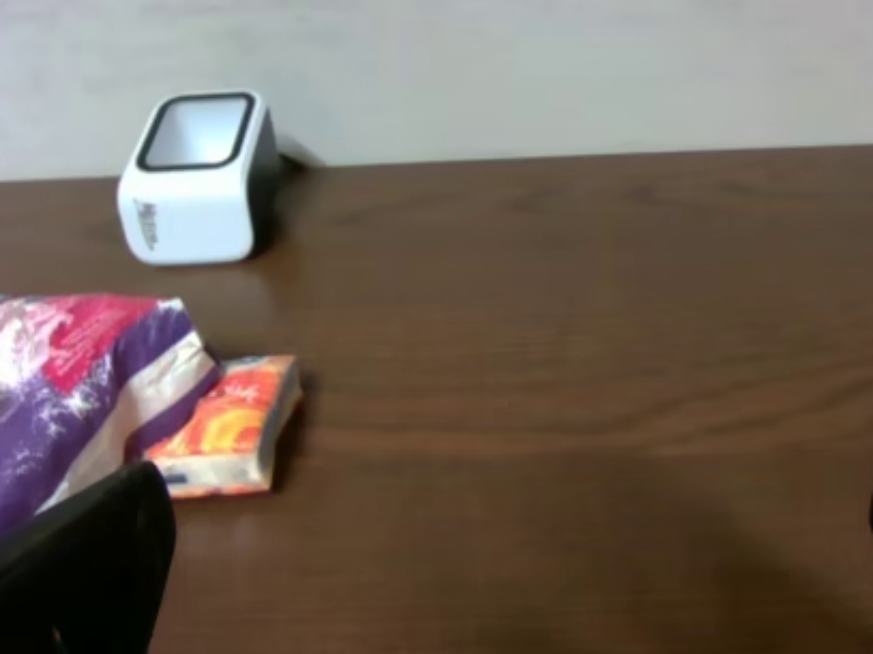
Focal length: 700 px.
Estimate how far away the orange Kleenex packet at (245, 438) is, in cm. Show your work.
True span ~ 4.2 cm
Endpoints: (202, 400), (273, 462)
Span in pixels = sqrt((273 - 202)**2 + (462 - 400)**2) = 94 px
Distance = focal length * true span / span in pixels = 700 * 4.2 / 94 = 31.3 cm
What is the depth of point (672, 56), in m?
0.565
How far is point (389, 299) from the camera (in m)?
0.434
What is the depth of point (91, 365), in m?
0.277
